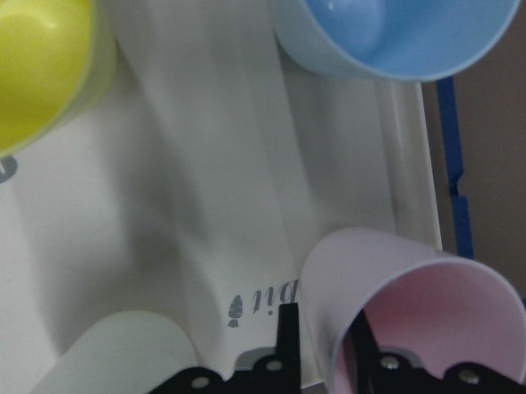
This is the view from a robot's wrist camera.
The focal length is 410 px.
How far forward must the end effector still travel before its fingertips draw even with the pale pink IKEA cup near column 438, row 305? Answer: 0.9 inches
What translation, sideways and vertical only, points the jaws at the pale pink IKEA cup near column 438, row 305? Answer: right by 2.1 inches / up by 0.0 inches
